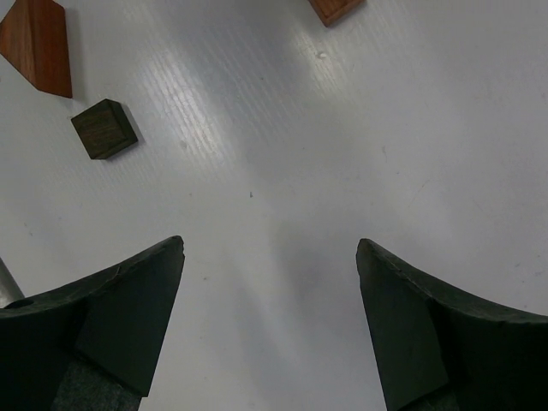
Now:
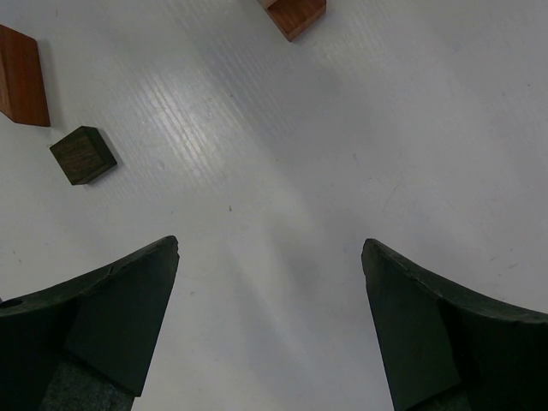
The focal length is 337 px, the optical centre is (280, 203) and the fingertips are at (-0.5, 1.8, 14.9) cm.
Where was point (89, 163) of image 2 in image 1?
[110, 137]
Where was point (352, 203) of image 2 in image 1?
[377, 198]
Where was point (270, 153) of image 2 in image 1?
[296, 141]
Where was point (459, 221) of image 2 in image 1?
[486, 224]
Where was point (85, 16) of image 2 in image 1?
out of view
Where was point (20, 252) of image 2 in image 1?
[31, 224]
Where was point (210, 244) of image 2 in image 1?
[225, 230]
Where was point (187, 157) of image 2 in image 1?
[210, 139]
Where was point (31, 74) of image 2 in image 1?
[57, 42]
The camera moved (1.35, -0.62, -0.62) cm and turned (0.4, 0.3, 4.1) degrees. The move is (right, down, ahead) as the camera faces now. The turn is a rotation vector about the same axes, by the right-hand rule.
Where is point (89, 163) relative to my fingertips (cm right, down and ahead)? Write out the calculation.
Match in image 1: (110, 137)
Lens distortion: small
Corrected for the turn = (110, 137) rotated by (-0.4, -0.3, -4.1) degrees = (104, 152)
Disparity in x = 104 - 89 = 15 px
Pixels from centre = 104 - 280 = -176 px
Depth = (focal length * move right - pixels from centre * move ahead) / disparity = (337 * 1.35 - (-176) * (-0.62)) / 15 = (454.95 - 109.12) / 15 = 345.83 / 15 = 23.1 cm
Right of the camera ~ -13.3 cm
Down from the camera ~ -2.8 cm
Offset = (right, down, depth) - fingertips = (-13.3, -2.8, 23.1) - (-0.5, 1.8, 14.9) = (-12.8, -4.6, 8.2) cm
Would the fingertips close on that exact spot? no
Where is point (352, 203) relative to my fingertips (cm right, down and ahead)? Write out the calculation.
Match in image 1: (377, 198)
Lens distortion: small
Corrected for the turn = (377, 198) rotated by (-0.4, -0.3, -4.1) degrees = (375, 194)
Disparity in x = 375 - 352 = 23 px
Pixels from centre = 375 - 280 = 95 px
Depth = (focal length * move right - pixels from centre * move ahead) / disparity = (337 * 1.35 - 95 * (-0.62)) / 23 = (454.95 - (-58.9)) / 23 = 513.85 / 23 = 22.3 cm
Right of the camera = (x - centre x) * depth / focal length = (352 - 280) * 22.3 / 337 = 4.8 cm
Down from the camera = (y - centre y) * depth / focal length = (203 - 203) * 22.3 / 337 = 0.0 cm
Offset = (right, down, depth) - fingertips = (4.8, 0.0, 22.3) - (-0.5, 1.8, 14.9) = (5.3, -1.8, 7.4) cm
Would the fingertips close on that exact spot? no
